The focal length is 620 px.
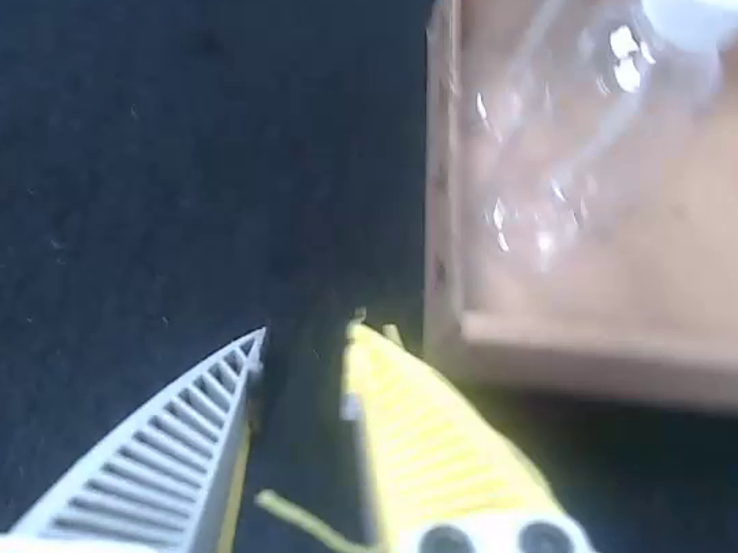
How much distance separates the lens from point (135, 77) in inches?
10.00

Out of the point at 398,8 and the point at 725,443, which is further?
the point at 398,8

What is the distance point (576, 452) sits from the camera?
21.2cm

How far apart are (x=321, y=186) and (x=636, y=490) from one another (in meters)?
0.153

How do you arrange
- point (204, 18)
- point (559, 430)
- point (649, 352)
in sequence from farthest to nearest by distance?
1. point (204, 18)
2. point (559, 430)
3. point (649, 352)

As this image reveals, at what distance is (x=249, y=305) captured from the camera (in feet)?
0.722

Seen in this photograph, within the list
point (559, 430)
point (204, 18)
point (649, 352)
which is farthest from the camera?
point (204, 18)

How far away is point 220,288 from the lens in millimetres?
221

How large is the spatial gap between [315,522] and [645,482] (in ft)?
0.357

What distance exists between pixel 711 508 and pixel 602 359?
79 millimetres

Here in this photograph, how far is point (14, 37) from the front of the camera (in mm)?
256

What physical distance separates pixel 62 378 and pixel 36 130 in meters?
0.103

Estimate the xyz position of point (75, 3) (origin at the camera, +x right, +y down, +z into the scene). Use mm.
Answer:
(-129, -120, 266)

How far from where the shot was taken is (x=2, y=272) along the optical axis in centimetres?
21.5

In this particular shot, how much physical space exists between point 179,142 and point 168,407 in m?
0.165

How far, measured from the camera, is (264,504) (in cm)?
19.4

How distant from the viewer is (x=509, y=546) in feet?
0.250

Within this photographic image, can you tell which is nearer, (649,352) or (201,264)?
(649,352)

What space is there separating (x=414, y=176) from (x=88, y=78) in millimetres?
141

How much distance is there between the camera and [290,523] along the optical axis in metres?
0.193

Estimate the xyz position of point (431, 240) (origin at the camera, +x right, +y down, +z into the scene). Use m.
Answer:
(0.022, -0.013, 0.224)

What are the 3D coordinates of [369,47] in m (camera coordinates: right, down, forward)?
(0.000, -0.102, 0.273)
